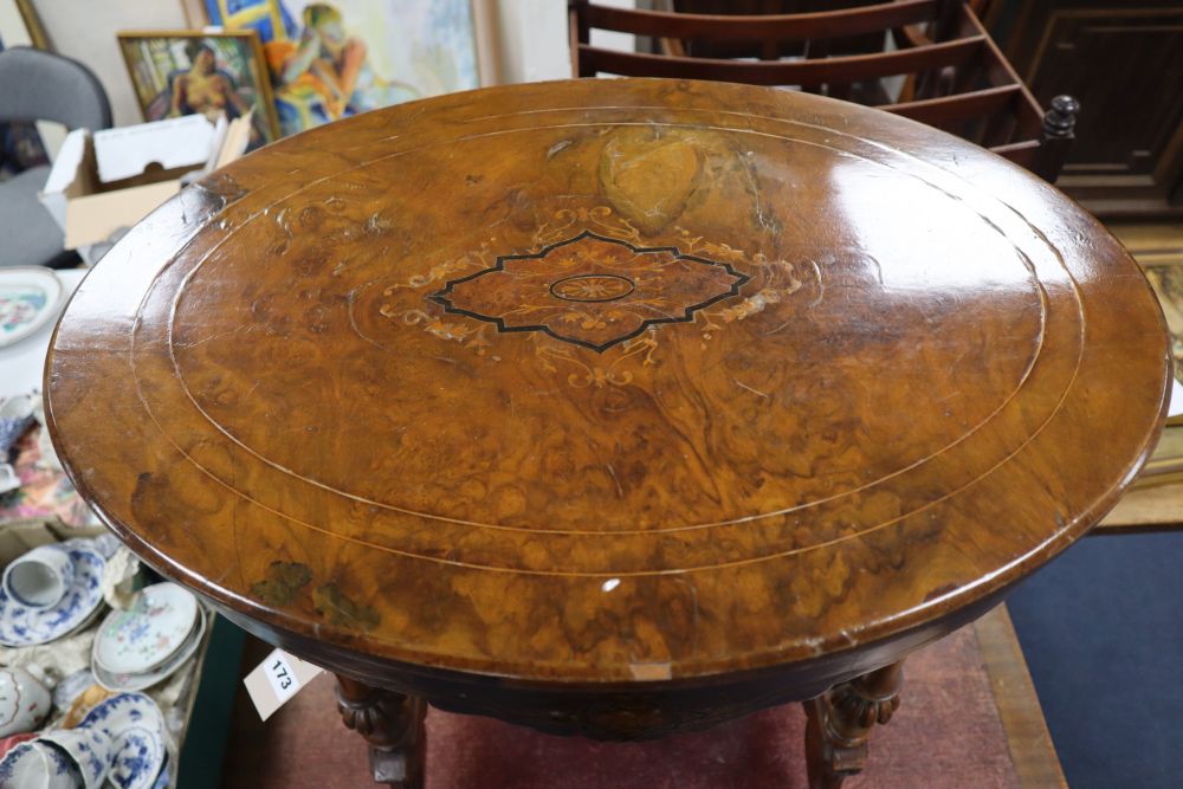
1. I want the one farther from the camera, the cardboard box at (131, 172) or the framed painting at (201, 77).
framed painting
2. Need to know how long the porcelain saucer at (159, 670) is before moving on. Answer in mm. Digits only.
129
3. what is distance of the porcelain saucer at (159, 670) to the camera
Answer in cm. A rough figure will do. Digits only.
146
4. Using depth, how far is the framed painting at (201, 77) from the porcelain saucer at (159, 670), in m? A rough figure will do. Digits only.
1.37
